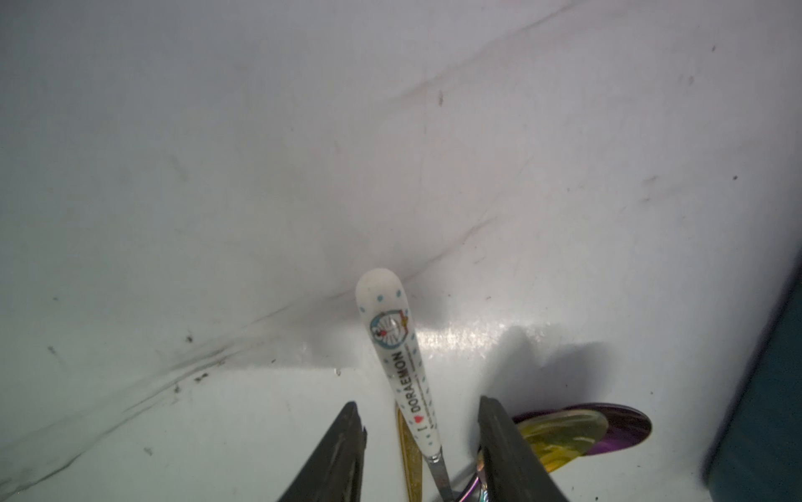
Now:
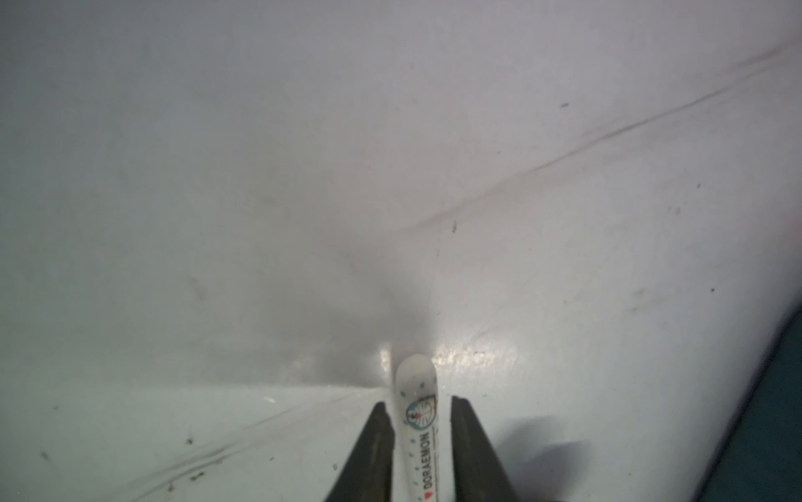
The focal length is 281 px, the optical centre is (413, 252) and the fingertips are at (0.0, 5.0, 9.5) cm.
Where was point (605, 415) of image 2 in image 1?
[622, 321]
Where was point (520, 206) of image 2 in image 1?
[511, 72]
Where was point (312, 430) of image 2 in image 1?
[311, 330]
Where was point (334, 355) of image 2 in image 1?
[326, 249]
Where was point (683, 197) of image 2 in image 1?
[696, 62]
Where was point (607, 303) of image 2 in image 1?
[615, 192]
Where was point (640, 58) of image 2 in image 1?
out of view
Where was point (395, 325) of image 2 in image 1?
[387, 213]
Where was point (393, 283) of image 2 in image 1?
[380, 165]
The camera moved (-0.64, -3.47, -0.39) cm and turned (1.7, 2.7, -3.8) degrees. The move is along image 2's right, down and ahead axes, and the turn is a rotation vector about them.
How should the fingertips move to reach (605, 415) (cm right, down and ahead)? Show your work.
Match in image 1: (622, 321)
Lens distortion: small, but non-square pixels can throw off triangulation
Estimated depth ~ 14.2 cm
Right of the camera ~ 9.7 cm
Down from the camera ~ 7.7 cm
From the fingertips = (right, down, depth) - fingertips = (9.7, 7.7, 14.2) - (0.0, 5.0, 9.5) = (9.7, 2.7, 4.7) cm
Between the fingers? no
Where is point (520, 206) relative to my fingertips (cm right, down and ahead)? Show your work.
Match in image 1: (511, 72)
Lens distortion: small
Without the rotation = (511, 72) rotated by (-1.7, -2.7, 3.8) degrees = (506, 92)
Shift in y = 92 - 206 = -114 px
Pixels from centre = 92 - 252 = -160 px
Depth = (focal length * move down - pixels from centre * move ahead) / shift = (281 * (-3.47) - (-160) * (-0.39)) / (-114) = (-975.07 - 62.4) / (-114) = -1037.47 / (-114) = 9.1 cm
Right of the camera = (x - centre x) * depth / focal length = (520 - 413) * 9.1 / 281 = 3.5 cm
Down from the camera = (y - centre y) * depth / focal length = (206 - 252) * 9.1 / 281 = -1.5 cm
From the fingertips = (right, down, depth) - fingertips = (3.5, -1.5, 9.1) - (0.0, 5.0, 9.5) = (3.5, -6.5, -0.4) cm
Between the fingers? no
